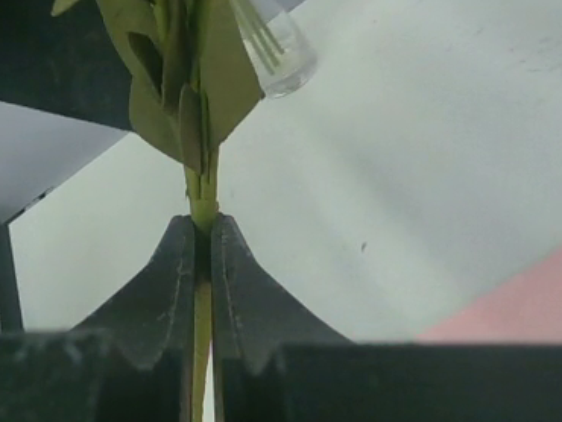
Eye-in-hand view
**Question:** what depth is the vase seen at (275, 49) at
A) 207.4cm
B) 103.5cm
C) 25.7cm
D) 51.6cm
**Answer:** D

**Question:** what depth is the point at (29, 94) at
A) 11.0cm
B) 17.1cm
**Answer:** B

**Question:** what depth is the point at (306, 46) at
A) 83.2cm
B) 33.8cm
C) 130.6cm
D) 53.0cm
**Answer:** D

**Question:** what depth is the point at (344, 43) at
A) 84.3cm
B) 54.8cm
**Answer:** B

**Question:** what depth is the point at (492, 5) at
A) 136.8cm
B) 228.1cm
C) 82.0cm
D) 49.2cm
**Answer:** D

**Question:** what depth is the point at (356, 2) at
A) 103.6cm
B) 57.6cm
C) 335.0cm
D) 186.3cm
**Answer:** B

